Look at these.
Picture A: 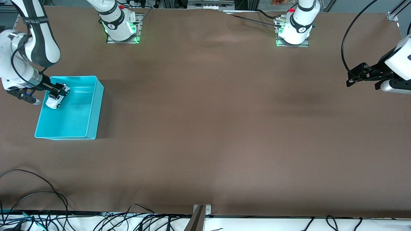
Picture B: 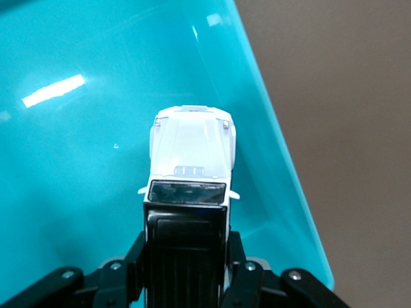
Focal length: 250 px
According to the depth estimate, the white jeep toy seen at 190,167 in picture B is five inches from the camera.
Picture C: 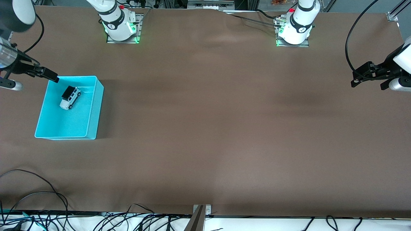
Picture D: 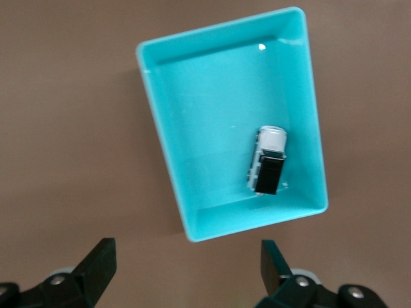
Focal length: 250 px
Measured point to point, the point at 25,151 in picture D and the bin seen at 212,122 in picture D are fifteen inches apart.
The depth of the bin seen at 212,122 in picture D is nineteen inches.
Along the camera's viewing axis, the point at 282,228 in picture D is twenty-one inches out.
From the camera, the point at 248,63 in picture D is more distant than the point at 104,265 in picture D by thirteen inches.
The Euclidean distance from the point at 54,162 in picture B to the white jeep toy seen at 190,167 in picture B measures seven inches.
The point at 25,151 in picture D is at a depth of nineteen inches.
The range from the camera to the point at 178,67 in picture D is eighteen inches.
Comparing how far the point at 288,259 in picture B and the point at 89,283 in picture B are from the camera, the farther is the point at 288,259 in picture B.
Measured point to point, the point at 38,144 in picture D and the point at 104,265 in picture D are eighteen inches apart.
